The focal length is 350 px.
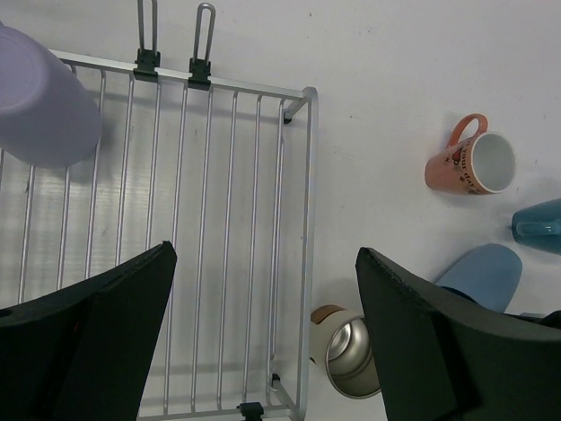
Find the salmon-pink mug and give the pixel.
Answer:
(468, 164)

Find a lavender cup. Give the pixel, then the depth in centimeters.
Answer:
[38, 96], 20.1 centimeters

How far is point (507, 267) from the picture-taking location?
0.430 meters

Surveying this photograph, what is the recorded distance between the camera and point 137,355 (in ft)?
0.371

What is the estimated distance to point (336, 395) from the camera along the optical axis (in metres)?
0.405

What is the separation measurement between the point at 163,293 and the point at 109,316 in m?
0.044

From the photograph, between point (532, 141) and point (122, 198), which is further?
point (532, 141)

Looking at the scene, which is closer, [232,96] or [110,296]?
[110,296]

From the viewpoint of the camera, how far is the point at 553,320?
0.835 feet

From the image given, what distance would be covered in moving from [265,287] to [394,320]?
29.6 cm

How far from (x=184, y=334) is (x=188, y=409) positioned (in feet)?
0.253

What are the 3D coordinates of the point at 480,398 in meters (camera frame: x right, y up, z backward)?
(0.035, -0.033, -0.061)

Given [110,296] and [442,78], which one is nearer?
[110,296]

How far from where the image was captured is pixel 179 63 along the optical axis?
0.375 meters

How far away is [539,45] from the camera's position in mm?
541

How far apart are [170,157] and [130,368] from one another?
286 mm

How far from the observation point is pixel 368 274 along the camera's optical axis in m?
0.131

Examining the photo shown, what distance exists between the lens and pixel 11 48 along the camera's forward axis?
0.642ft

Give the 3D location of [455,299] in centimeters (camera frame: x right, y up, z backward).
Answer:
(4.5, -2.3, -9.0)
